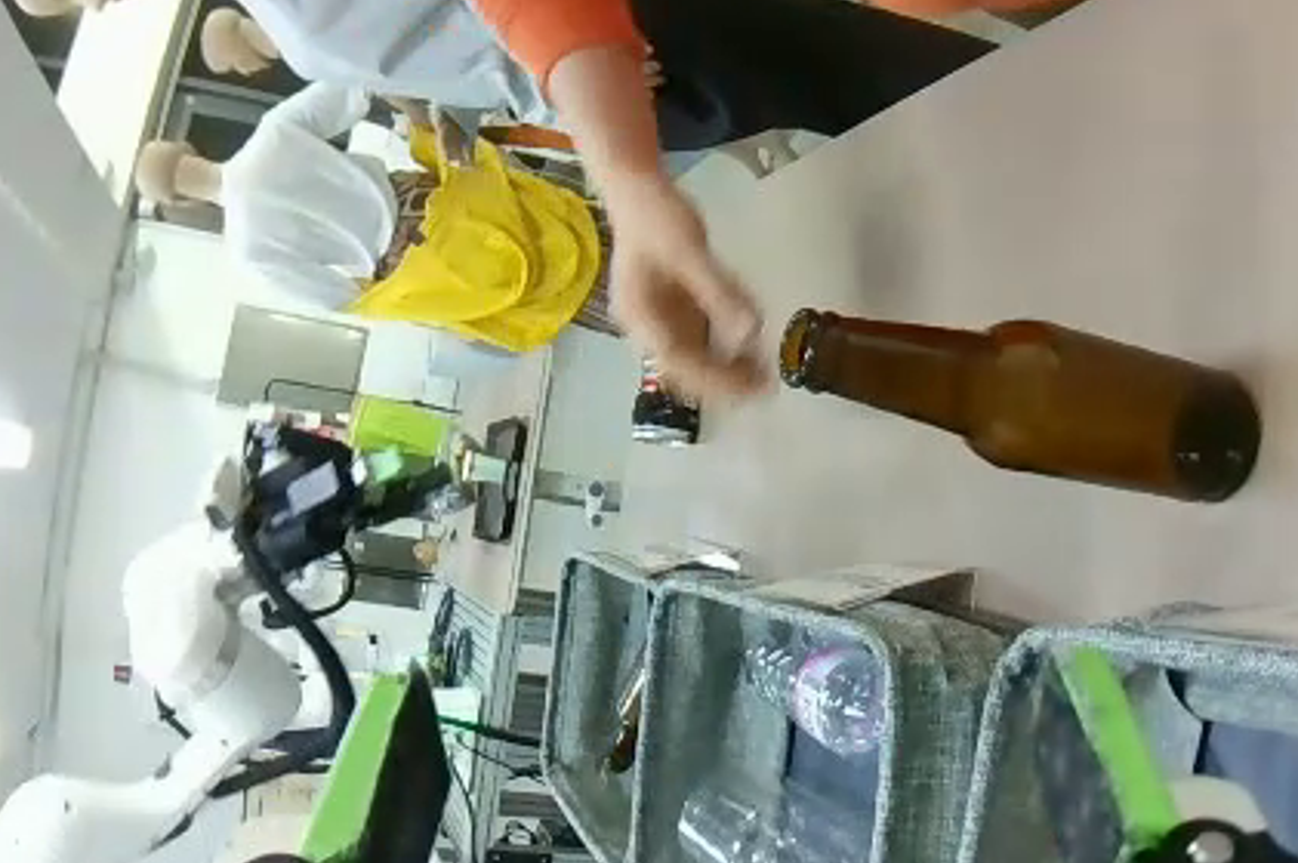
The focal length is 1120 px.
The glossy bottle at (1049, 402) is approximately 0.052 m in width.
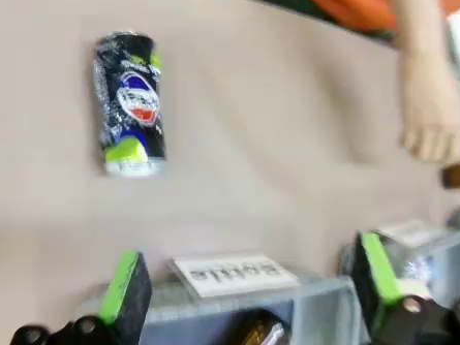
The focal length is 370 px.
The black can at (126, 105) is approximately 0.061 m in width.
